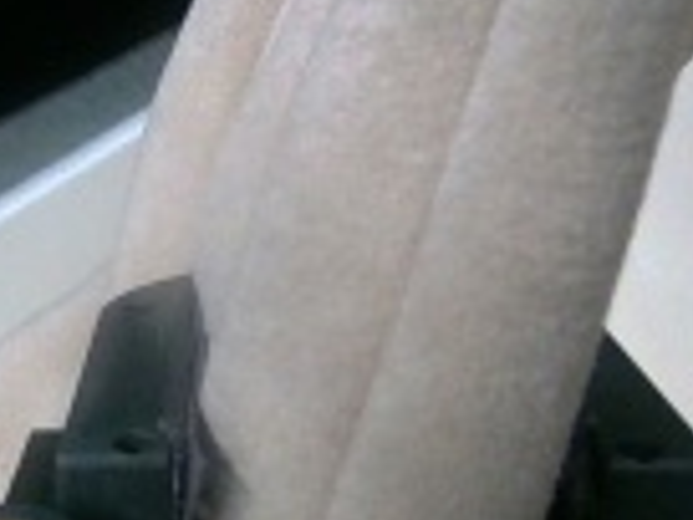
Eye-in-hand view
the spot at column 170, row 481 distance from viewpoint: 7 centimeters
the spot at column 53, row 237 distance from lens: 22 centimeters
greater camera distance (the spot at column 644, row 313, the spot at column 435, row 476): The spot at column 644, row 313
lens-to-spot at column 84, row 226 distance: 23 centimeters
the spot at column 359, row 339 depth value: 7 centimeters
